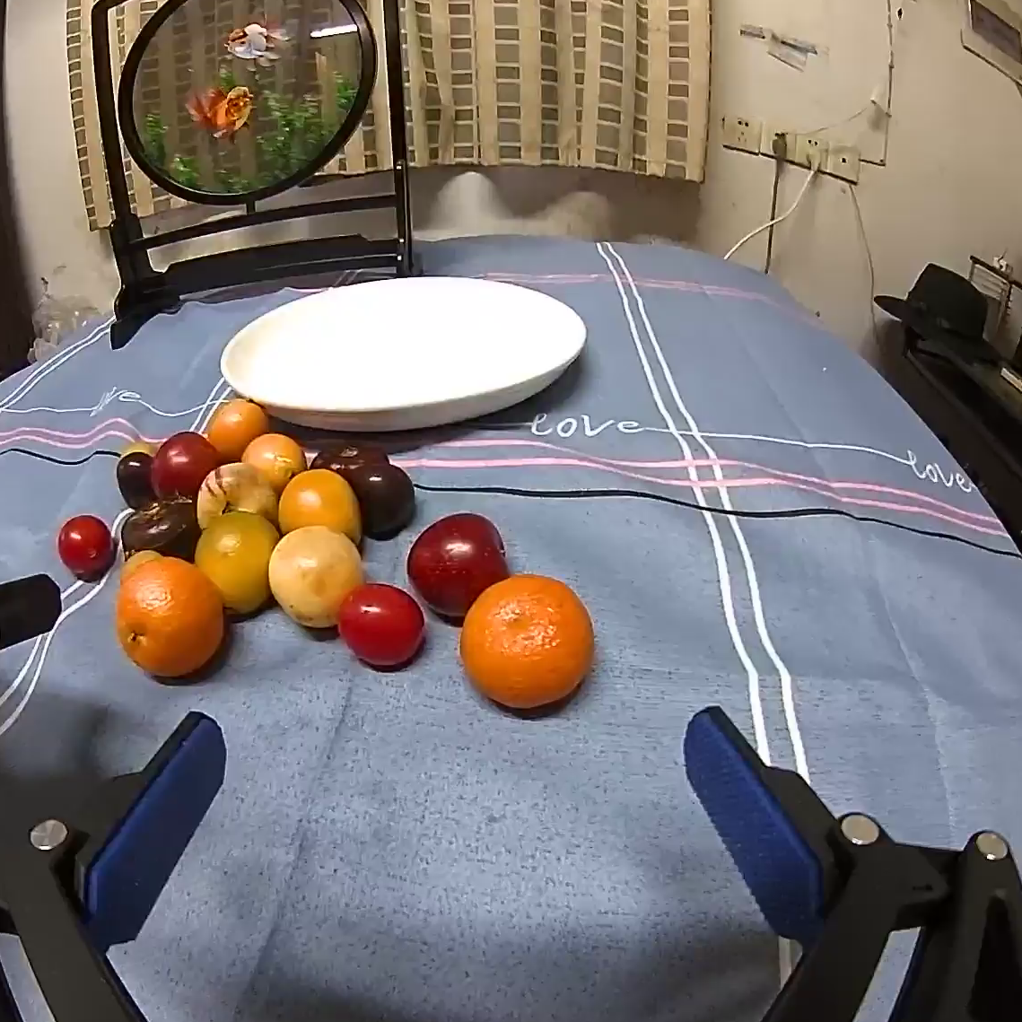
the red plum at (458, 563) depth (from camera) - 197 mm
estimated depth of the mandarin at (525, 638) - 167 mm
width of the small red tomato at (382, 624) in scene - 31 mm
